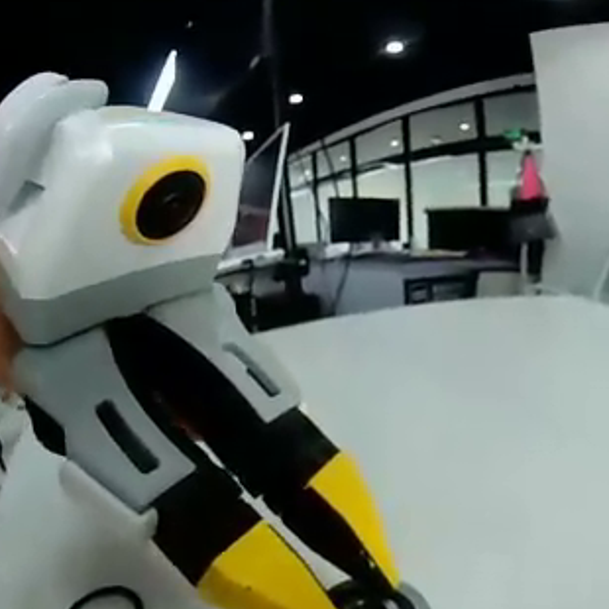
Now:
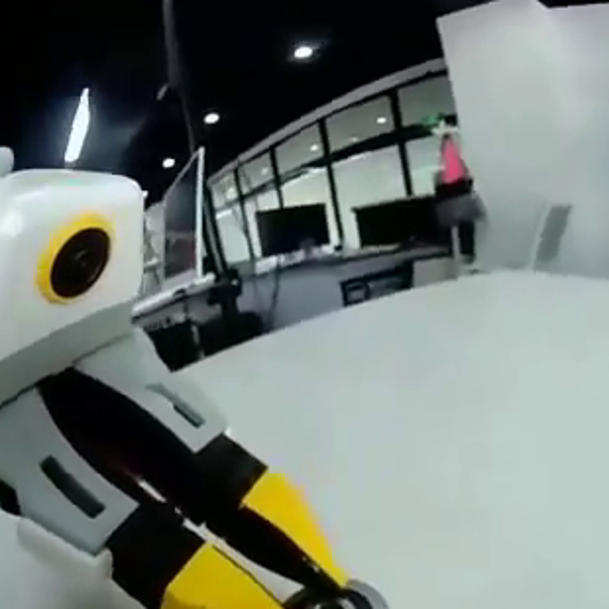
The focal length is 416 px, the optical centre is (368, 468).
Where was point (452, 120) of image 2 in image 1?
[536, 137]
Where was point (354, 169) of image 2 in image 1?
[432, 171]
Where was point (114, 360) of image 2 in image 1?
[191, 313]
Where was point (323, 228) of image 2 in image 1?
[394, 224]
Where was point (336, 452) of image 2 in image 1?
[393, 447]
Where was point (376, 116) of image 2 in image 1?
[459, 122]
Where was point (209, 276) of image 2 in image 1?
[278, 251]
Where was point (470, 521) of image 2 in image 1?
[524, 541]
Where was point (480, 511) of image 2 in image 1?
[534, 533]
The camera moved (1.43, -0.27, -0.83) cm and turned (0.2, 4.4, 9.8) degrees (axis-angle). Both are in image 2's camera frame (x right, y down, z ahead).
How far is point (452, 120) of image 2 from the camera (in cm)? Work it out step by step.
Match in image 1: (536, 137)
Lens distortion: too large to triangulate
Depth by eye: about 241.0 cm
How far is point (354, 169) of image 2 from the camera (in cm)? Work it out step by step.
Match in image 1: (432, 171)
Lens distortion: too large to triangulate
Depth by eye: about 322.1 cm
